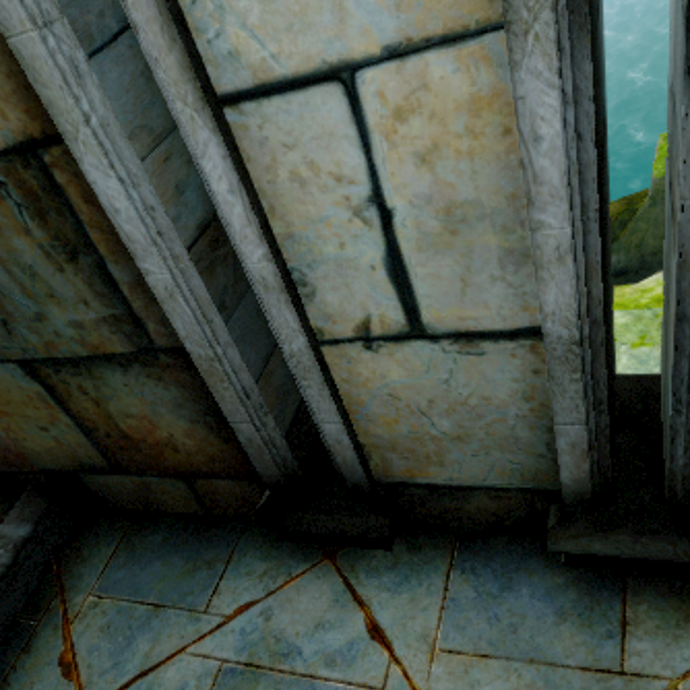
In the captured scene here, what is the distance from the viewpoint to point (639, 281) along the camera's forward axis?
12183 millimetres

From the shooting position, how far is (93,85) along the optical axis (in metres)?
1.46

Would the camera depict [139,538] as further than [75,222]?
Yes

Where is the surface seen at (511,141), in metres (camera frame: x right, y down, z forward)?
(0.31, -0.37, 1.29)

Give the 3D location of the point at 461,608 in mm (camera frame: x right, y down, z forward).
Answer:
(354, 806, 1947)

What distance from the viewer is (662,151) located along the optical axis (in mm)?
12338

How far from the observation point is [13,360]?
7.31 feet

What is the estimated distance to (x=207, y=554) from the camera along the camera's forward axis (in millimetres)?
2400

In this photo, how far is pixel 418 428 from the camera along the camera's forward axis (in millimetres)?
1881

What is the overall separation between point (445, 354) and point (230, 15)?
2.87ft

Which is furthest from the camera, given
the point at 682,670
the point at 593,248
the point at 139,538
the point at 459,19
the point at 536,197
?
the point at 139,538

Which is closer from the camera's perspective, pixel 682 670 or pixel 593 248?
pixel 593 248

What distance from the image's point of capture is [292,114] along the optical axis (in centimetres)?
137

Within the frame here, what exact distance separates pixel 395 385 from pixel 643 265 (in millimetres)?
11644

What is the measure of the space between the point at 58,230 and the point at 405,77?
102 centimetres

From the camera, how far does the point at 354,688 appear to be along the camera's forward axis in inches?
72.5

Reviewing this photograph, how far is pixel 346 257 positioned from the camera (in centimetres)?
156

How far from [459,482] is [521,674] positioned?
559 millimetres

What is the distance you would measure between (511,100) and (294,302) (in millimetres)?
678

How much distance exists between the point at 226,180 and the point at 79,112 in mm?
344

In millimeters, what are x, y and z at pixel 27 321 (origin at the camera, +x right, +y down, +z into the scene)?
(-993, -66, 2062)

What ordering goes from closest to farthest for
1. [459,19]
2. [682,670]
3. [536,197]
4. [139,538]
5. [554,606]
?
[459,19]
[536,197]
[682,670]
[554,606]
[139,538]

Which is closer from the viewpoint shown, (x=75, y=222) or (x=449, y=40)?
(x=449, y=40)
